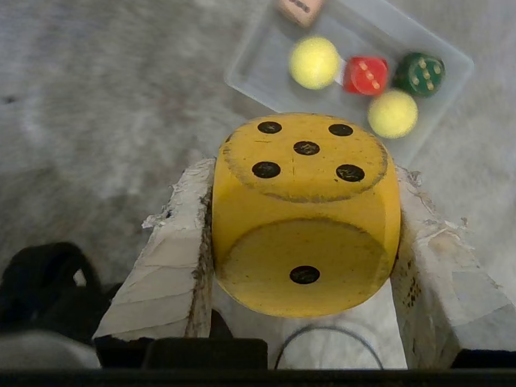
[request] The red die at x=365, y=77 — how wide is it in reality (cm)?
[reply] Probably around 5.6 cm.
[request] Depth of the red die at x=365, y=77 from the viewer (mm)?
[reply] 457 mm or so.
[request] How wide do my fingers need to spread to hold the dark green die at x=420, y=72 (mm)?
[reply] Best guess: 61 mm.
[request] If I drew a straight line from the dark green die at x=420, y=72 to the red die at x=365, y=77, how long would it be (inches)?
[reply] Around 2.9 in, point to point.
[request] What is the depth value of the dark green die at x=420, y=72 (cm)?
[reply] About 45.8 cm from the camera.
